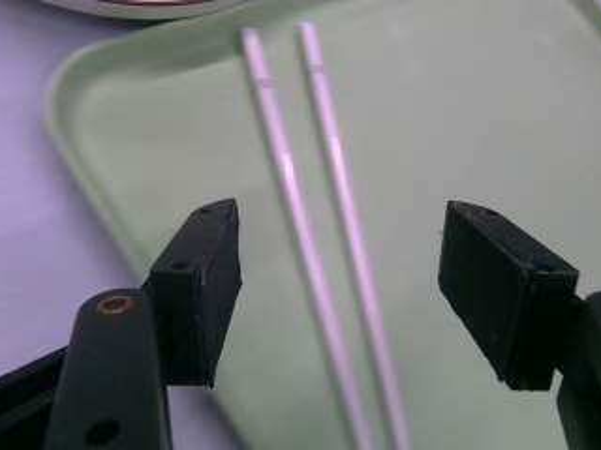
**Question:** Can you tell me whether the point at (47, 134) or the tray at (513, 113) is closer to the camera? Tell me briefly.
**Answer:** That would be the point at (47, 134).

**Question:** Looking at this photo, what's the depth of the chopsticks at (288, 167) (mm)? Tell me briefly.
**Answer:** About 177 millimetres from the camera.

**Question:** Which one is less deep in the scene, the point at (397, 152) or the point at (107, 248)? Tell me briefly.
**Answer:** I'd say the point at (107, 248).

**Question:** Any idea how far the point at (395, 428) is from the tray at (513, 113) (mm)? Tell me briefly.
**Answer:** Looks like 195 millimetres.

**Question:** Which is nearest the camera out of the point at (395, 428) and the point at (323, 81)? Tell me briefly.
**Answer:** That's the point at (395, 428).

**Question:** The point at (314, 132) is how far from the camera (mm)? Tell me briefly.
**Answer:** I'd say 189 millimetres.

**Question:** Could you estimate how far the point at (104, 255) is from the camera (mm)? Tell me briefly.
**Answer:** 144 millimetres or so.

